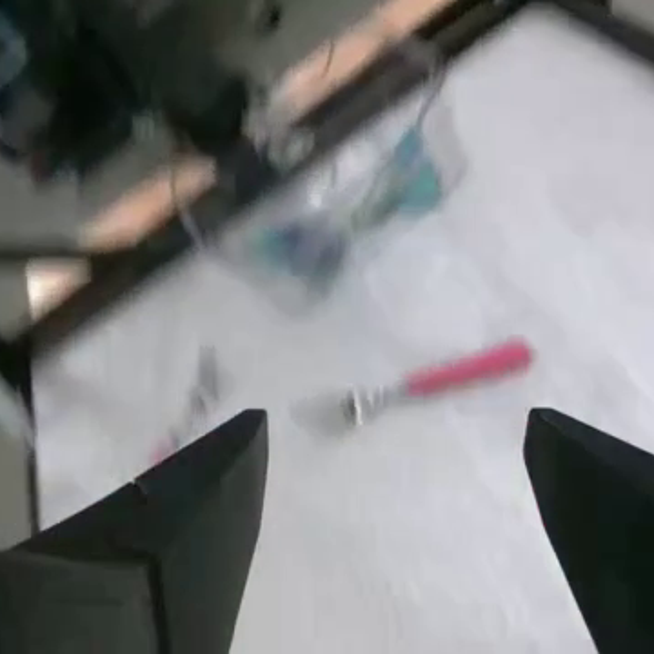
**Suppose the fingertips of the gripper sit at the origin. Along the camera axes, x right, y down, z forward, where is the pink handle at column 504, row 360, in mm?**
(114, 4, 329)

